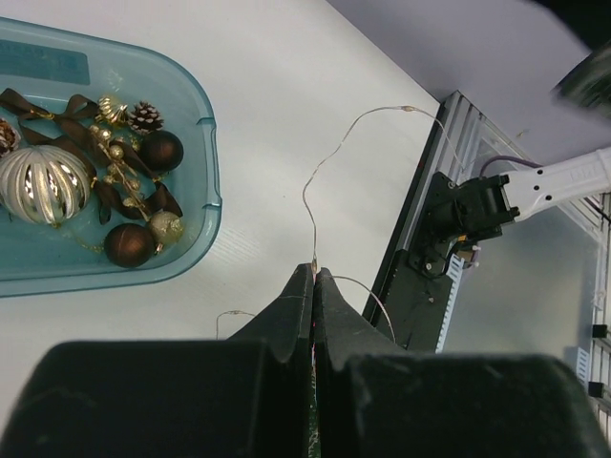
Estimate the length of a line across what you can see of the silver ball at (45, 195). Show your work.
Actual size ≈ 7.4 cm
Opposite edges: (45, 145), (45, 224)
Size in pixels = 224 - 145 = 79 px
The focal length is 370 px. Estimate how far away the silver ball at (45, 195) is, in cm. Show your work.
Distance from the camera = focal length × actual size / size in pixels = 370 × 7.4 / 79 = 34.7 cm
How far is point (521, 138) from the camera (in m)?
0.813
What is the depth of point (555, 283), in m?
0.773
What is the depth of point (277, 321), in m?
0.090
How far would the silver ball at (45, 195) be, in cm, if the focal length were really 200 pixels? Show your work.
Distance from the camera = focal length × actual size / size in pixels = 200 × 7.4 / 79 = 18.7 cm
